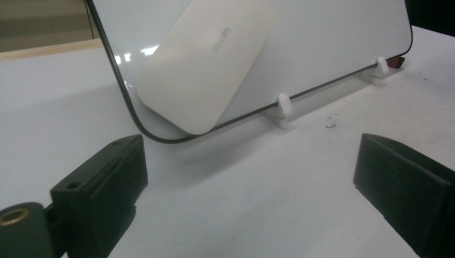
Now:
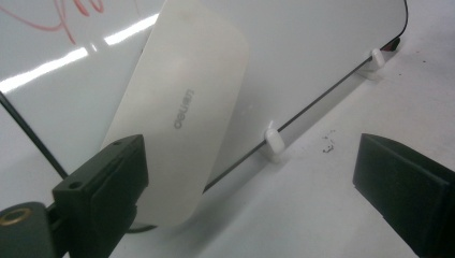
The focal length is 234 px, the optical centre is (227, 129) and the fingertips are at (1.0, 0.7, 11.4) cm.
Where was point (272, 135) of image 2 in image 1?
[283, 100]
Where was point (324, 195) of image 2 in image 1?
[323, 157]
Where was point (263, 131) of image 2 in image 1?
[276, 94]
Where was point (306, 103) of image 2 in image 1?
[315, 83]
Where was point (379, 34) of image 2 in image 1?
[386, 47]
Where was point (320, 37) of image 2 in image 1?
[333, 33]
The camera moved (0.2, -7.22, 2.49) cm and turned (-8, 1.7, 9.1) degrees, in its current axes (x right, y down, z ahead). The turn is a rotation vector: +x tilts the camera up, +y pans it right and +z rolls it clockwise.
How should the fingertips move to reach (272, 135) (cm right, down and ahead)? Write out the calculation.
In image 1: (283, 100)
Lens distortion: small
With the camera's turn undone = (283, 100) rotated by (8, -1.7, -9.1) degrees = (269, 58)
Disparity in y = 58 - 135 = -77 px
Pixels from centre = 58 - 129 = -71 px
Depth = (focal length * move down - pixels from centre * move ahead) / disparity = (234 * (-7.22) - (-71) * 2.49) / (-77) = (-1689.48 - (-176.79)) / (-77) = -1512.69 / (-77) = 19.6 cm
Right of the camera = (x - centre x) * depth / focal length = (272 - 227) * 19.6 / 234 = 3.8 cm
Down from the camera = (y - centre y) * depth / focal length = (135 - 129) * 19.6 / 234 = 0.5 cm
From the fingertips = (right, down, depth) - fingertips = (3.8, 0.5, 19.6) - (1.0, 0.7, 11.4) = (2.8, -0.2, 8.2) cm
Is that point where the fingertips would close? no
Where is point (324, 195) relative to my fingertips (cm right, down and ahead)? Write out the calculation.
In image 1: (323, 157)
Lens distortion: small
With the camera's turn undone = (323, 157) rotated by (8, -1.7, -9.1) degrees = (315, 109)
Disparity in y = 109 - 195 = -86 px
Pixels from centre = 109 - 129 = -20 px
Depth = (focal length * move down - pixels from centre * move ahead) / disparity = (234 * (-7.22) - (-20) * 2.49) / (-86) = (-1689.48 - (-49.8)) / (-86) = -1639.68 / (-86) = 19.1 cm
Right of the camera = (x - centre x) * depth / focal length = (324 - 227) * 19.1 / 234 = 7.9 cm
Down from the camera = (y - centre y) * depth / focal length = (195 - 129) * 19.1 / 234 = 5.4 cm
From the fingertips = (right, down, depth) - fingertips = (7.9, 5.4, 19.1) - (1.0, 0.7, 11.4) = (6.9, 4.7, 7.7) cm
Is that point where the fingertips would close? no
